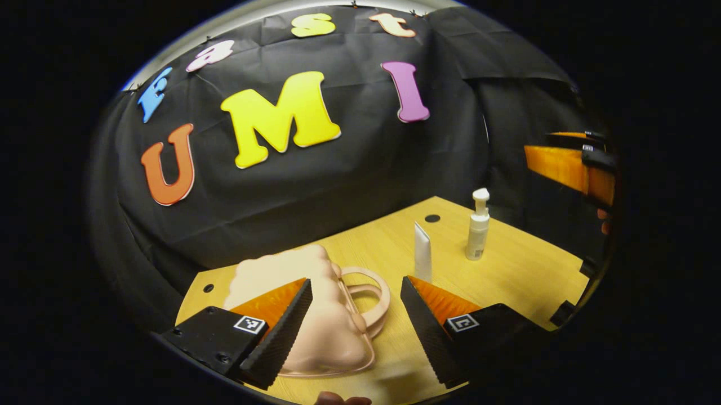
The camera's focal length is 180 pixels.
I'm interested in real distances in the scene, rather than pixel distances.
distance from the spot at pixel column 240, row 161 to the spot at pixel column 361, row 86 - 0.51m
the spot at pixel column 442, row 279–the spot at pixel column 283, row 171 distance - 0.56m
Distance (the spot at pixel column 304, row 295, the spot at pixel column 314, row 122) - 0.55m
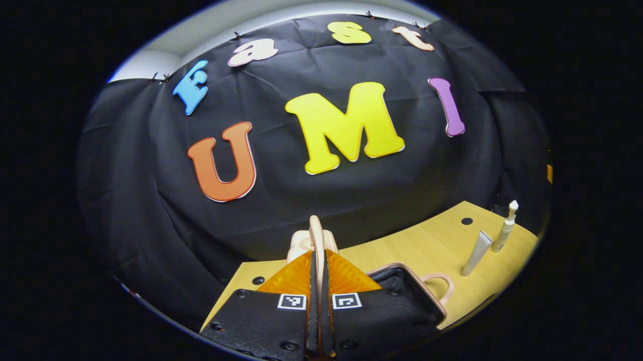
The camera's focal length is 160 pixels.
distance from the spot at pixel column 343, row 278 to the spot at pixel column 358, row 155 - 0.47m
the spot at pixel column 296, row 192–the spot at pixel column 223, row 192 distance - 0.29m
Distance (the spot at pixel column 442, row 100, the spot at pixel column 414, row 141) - 0.31m
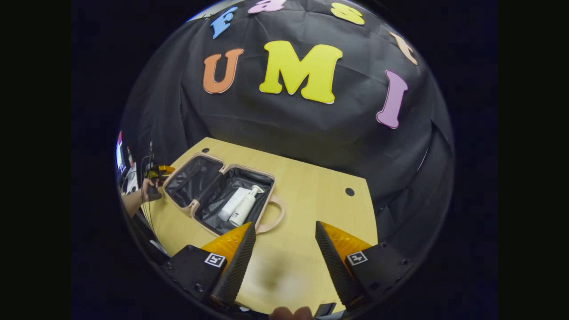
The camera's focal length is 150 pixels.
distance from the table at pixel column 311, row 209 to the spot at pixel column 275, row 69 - 0.74m
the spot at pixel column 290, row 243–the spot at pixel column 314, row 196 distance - 0.27m
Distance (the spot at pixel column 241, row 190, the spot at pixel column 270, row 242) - 0.24m
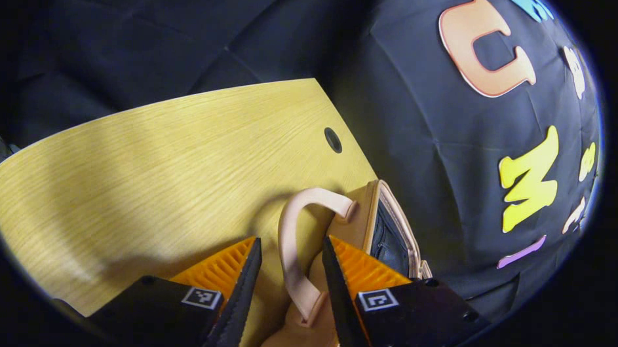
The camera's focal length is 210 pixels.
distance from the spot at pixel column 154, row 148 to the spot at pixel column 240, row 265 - 0.09m
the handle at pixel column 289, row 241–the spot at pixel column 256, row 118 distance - 0.13m
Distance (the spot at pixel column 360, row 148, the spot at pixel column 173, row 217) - 0.42m
